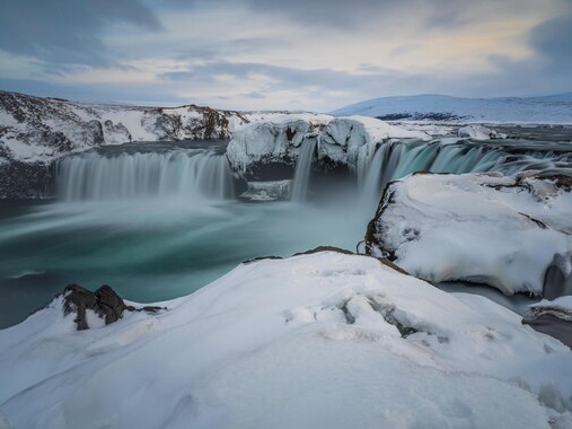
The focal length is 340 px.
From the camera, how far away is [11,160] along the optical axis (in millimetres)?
19407

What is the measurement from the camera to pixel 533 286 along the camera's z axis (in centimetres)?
465

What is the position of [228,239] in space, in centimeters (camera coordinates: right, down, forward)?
(-205, 91, 1251)

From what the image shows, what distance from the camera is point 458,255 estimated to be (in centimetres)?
490

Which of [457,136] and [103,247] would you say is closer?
[103,247]

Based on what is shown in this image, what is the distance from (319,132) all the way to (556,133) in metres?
18.9

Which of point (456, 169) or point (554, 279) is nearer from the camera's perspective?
point (554, 279)

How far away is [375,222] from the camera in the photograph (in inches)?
229

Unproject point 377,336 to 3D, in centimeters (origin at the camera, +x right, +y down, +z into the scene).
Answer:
(59, 78, 220)

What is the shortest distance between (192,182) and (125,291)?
35.5ft

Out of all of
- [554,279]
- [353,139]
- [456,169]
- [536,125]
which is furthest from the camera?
[536,125]

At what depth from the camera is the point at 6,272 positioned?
10.3 meters

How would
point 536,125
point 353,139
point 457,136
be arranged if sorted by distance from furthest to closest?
point 536,125 → point 457,136 → point 353,139

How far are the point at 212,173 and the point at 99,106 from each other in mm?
18350

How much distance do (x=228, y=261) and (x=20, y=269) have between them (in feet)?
20.0

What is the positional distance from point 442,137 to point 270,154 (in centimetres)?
817

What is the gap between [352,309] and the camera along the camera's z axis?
2.60 metres

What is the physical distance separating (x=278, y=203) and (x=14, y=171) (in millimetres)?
14835

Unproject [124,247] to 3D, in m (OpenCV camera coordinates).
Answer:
(-5.54, 1.14, 12.13)

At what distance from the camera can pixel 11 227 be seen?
1468cm

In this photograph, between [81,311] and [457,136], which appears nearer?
[81,311]

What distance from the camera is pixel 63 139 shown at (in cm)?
2177

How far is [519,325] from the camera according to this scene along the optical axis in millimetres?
3110
